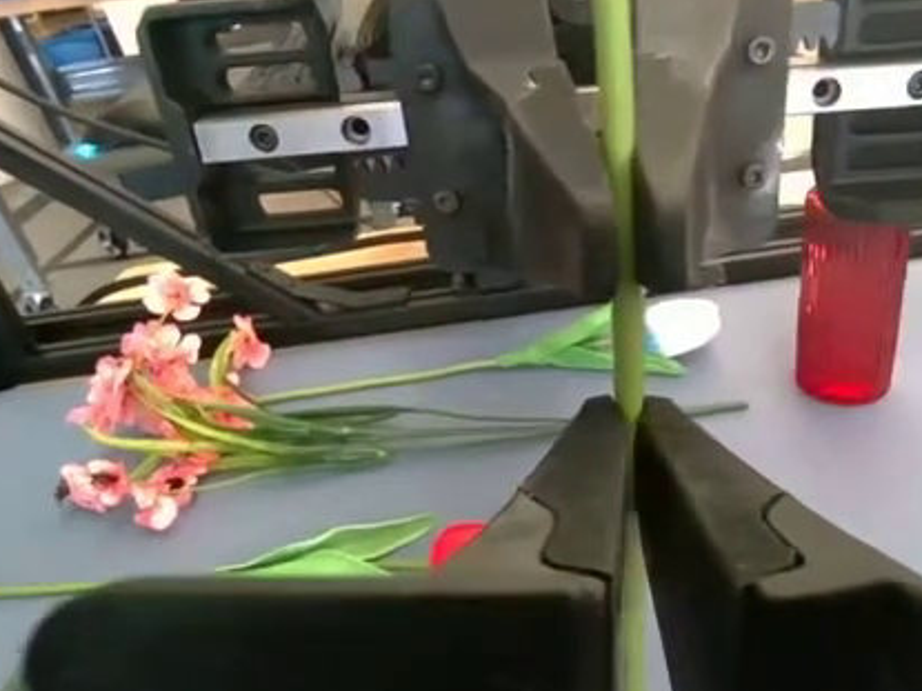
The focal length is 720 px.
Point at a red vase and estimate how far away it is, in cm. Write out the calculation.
Position in the image: (854, 294)
Endpoints: (800, 295), (900, 302)
Span in pixels = √((900 - 800)² + (302 - 295)²) = 100 px
Actual span ≈ 4.8 cm
Depth = focal length · actual span / span in pixels = 720 · 4.8 / 100 = 34.6 cm
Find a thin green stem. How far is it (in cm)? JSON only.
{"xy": [614, 129], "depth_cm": 9.5}
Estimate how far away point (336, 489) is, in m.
0.38
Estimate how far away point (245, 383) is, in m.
0.47
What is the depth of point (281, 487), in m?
0.39
